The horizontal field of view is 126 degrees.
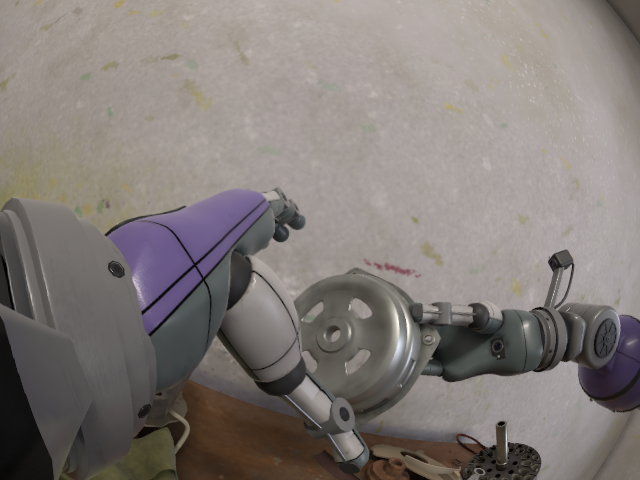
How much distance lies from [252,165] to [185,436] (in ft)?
1.179

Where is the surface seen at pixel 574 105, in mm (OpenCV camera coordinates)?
(667, -353, 499)

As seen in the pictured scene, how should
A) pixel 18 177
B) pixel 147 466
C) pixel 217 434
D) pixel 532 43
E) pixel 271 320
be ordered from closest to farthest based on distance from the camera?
pixel 271 320, pixel 147 466, pixel 217 434, pixel 18 177, pixel 532 43

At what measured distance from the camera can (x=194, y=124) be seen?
0.396 meters

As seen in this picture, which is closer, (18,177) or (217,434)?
(217,434)

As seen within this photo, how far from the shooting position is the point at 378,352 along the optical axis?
18.4 centimetres

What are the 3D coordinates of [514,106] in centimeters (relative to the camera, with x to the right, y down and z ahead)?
(40.4, -27.7, 46.7)

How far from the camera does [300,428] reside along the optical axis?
358 millimetres

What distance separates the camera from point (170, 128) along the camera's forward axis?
15.39 inches

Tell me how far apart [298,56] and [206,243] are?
453mm

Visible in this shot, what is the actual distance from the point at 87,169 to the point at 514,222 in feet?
2.530

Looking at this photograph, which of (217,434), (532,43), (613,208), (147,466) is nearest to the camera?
(147,466)

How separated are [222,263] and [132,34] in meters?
0.590

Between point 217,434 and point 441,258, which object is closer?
point 217,434

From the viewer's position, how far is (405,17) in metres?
0.435

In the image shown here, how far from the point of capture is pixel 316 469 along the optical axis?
0.908ft

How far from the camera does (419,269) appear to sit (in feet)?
1.453

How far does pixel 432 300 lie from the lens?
44.7 cm

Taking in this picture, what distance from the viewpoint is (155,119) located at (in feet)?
1.269

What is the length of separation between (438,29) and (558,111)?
1.174ft

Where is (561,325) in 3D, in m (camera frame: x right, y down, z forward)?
(0.220, 0.078, 0.193)

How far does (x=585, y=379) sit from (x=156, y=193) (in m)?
0.635
